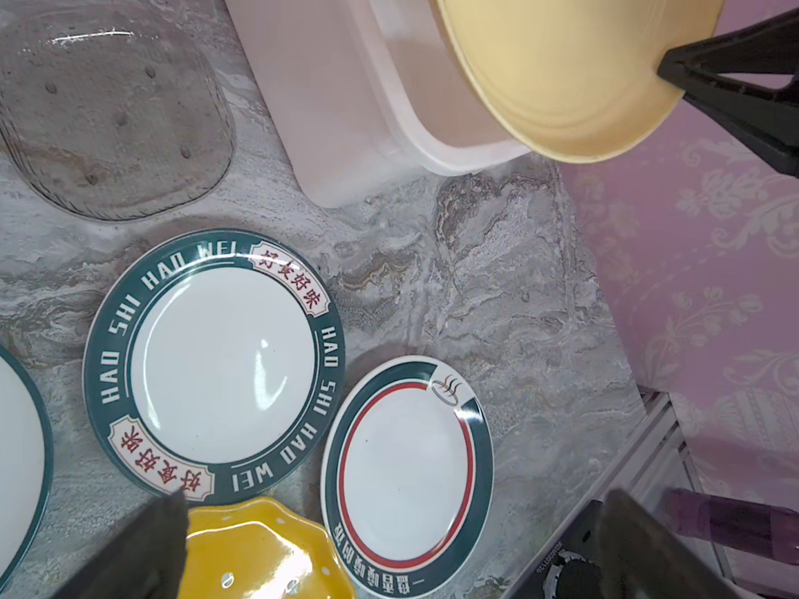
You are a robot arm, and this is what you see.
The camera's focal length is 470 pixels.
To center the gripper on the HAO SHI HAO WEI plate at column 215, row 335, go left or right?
left
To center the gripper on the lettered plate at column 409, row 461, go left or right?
right
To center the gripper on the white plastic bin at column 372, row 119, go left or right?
left
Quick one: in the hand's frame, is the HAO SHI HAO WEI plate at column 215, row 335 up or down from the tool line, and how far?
down by 12.0 cm
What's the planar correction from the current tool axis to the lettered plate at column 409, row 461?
right by 1.5 cm, down by 25.9 cm
